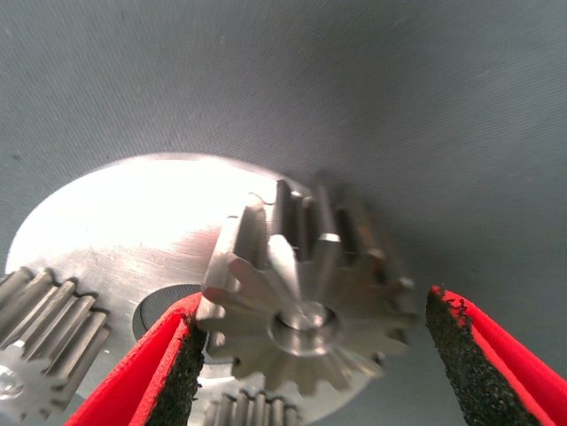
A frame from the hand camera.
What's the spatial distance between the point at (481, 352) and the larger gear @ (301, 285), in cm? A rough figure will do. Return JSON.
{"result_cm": 4}
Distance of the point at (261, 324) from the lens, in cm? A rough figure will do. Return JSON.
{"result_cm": 8}
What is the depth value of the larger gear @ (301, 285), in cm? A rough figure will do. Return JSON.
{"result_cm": 7}
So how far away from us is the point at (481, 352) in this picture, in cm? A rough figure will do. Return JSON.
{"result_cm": 7}
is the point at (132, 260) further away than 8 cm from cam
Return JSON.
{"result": true}
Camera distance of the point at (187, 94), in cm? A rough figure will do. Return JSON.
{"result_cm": 9}
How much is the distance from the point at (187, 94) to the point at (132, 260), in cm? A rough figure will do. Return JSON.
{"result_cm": 6}
